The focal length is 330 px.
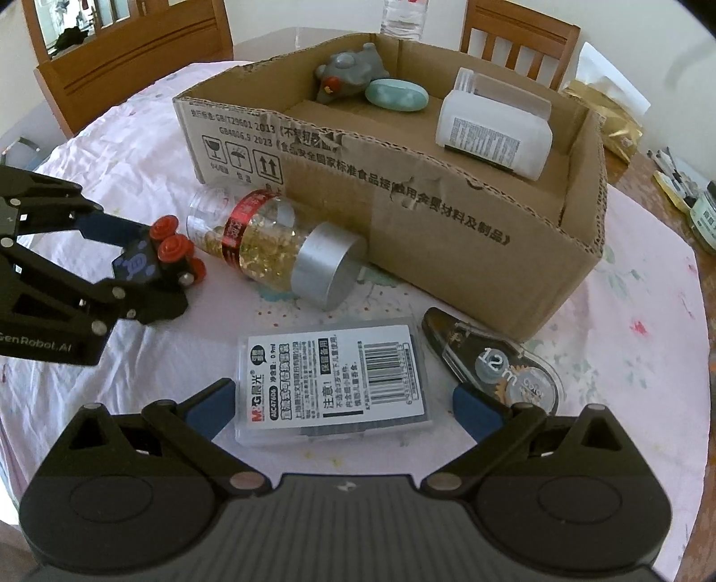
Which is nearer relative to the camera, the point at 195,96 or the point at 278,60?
the point at 195,96

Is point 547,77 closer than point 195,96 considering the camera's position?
No

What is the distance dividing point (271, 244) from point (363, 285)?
57 mm

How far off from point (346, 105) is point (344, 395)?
0.253 m

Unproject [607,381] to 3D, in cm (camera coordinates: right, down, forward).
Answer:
(15.6, 4.5, 15.1)

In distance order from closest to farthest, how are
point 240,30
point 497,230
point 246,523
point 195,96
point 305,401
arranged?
point 246,523, point 497,230, point 305,401, point 195,96, point 240,30

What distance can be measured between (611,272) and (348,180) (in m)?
0.209

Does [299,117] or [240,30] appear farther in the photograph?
[240,30]

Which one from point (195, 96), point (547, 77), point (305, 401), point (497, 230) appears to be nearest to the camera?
point (497, 230)

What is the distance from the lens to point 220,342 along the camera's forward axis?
0.161 m

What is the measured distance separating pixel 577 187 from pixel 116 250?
1.069ft

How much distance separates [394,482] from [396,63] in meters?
0.379

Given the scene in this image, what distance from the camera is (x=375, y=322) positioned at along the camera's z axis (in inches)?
6.60

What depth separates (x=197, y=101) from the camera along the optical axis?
0.153 meters

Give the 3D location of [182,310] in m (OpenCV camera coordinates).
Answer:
(-0.088, 0.002, 0.165)

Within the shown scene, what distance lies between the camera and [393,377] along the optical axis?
14.3cm

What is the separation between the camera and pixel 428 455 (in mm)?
135

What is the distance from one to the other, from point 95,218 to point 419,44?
0.330m

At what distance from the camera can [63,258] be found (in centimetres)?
18.8

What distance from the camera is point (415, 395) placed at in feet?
0.457

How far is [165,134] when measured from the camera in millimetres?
264

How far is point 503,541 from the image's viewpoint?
37 mm

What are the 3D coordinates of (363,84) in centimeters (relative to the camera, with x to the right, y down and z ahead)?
(1.4, -18.8, 23.7)
